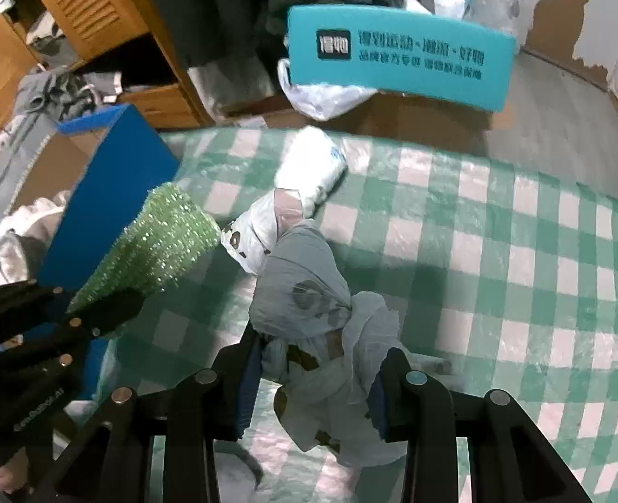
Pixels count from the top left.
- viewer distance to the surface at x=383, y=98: 0.399 m
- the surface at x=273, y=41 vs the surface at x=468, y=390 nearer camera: the surface at x=468, y=390
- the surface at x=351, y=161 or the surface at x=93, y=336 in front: the surface at x=93, y=336
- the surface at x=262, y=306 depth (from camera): 0.099 m
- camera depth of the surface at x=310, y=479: 0.176 m
